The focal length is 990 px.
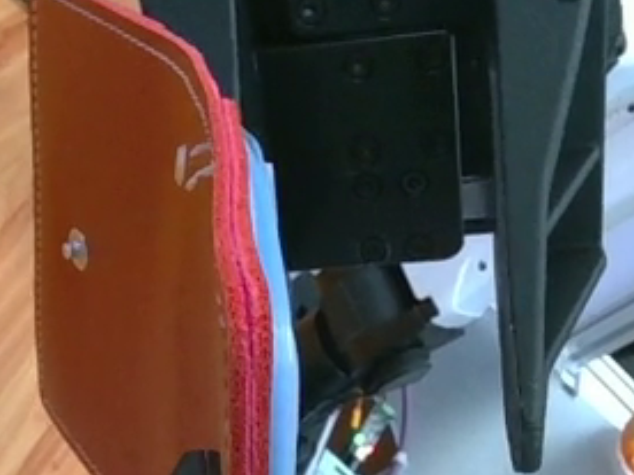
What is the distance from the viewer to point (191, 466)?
13.5 cm

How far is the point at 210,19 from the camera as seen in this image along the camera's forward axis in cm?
17.7

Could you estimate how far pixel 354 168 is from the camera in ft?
0.666

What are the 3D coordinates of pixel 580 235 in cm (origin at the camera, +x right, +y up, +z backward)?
(5.4, 0.0, -21.0)

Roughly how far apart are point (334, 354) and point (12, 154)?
0.245m

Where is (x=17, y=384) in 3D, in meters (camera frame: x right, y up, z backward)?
(-0.171, -0.083, -0.552)

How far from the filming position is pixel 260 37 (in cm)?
19.4

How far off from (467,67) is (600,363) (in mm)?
868

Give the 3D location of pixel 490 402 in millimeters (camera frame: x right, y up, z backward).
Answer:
(148, -143, -851)

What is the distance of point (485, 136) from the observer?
200mm

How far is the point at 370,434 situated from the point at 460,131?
54.9 cm

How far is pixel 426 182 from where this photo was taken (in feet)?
0.671

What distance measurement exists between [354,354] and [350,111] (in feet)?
1.388

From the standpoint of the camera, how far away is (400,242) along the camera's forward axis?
0.689ft

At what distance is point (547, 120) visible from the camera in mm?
164

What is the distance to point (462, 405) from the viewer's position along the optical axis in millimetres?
821
